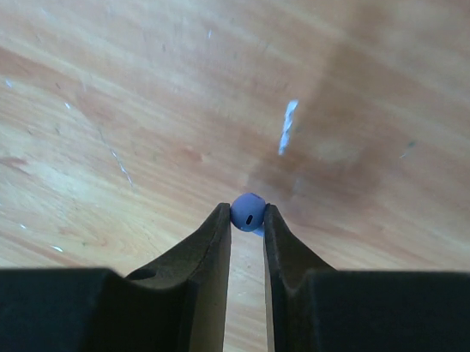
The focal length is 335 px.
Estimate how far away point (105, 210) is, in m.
0.194
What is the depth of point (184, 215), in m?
0.183
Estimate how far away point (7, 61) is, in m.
0.149
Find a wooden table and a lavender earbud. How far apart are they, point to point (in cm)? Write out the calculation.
Wooden table: at (377, 95), depth: about 12.6 cm
Lavender earbud: at (248, 210), depth: about 14.0 cm
Difference in the image plane: about 6.7 cm
Depth difference = 14.0 - 12.6 = 1.4 cm
Total distance = sqrt(difference in the image plane^2 + depth difference^2) = sqrt(6.7^2 + 1.4^2) = 6.8 cm
